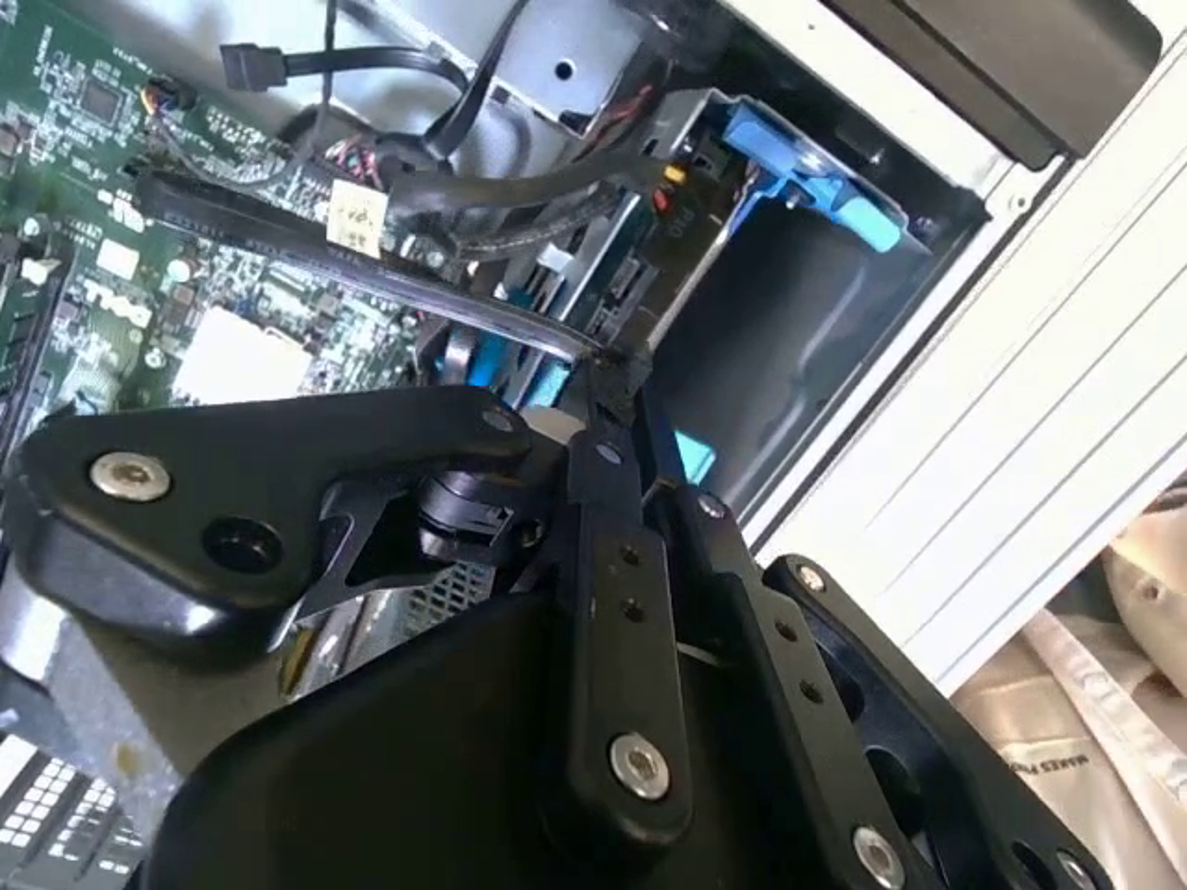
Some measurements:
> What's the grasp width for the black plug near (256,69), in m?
Approximately 0.019 m.
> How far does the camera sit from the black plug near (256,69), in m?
Approximately 0.241 m.
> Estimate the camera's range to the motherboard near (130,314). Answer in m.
Approximately 0.299 m.
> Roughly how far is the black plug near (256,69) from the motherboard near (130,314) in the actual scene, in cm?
Approximately 12.0 cm.
